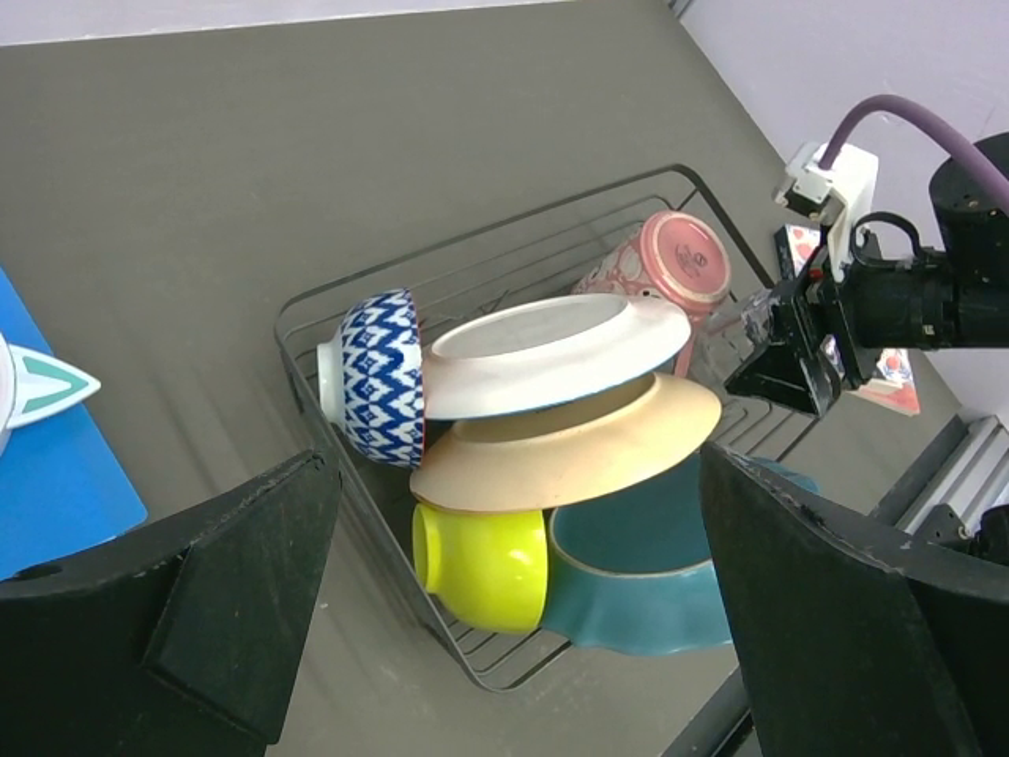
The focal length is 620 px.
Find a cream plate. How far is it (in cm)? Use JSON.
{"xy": [544, 354], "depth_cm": 34.6}
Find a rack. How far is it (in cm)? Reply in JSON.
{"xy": [530, 256], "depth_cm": 58.6}
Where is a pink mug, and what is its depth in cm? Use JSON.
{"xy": [673, 259], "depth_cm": 46.2}
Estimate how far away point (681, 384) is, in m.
0.391
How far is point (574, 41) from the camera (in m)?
0.748
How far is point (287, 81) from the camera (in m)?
0.548
